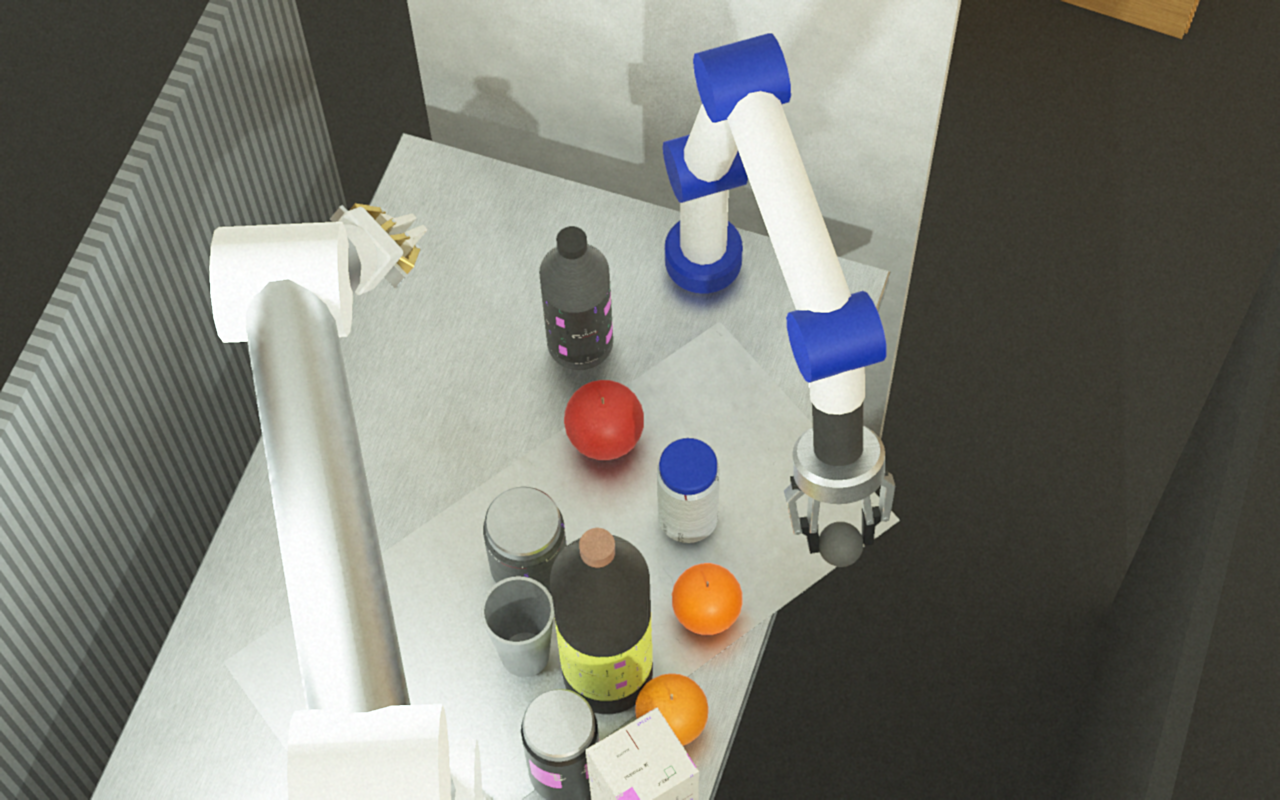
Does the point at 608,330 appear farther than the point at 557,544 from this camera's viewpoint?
Yes

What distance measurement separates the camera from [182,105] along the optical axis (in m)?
2.10

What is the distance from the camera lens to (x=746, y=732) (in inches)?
111.54

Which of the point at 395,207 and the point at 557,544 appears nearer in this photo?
the point at 557,544

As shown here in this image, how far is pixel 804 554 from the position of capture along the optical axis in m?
2.21

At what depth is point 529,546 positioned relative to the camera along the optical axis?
209.9 cm

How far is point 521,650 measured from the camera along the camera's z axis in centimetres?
206.4

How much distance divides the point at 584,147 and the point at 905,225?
37.4cm

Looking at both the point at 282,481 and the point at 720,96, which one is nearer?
the point at 282,481

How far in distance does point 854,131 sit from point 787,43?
0.465 feet

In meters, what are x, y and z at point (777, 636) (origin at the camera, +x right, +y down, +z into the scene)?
(0.179, 0.308, 2.892)

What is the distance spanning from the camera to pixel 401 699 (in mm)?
1641

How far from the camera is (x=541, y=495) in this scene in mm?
2123

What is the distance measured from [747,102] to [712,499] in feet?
1.41

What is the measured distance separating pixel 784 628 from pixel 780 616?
17 millimetres

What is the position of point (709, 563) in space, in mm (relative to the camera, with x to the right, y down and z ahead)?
(67, 159, 2153)

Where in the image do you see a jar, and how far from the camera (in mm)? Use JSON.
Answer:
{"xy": [523, 535], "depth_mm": 2104}

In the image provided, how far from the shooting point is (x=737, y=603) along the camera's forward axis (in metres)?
2.13
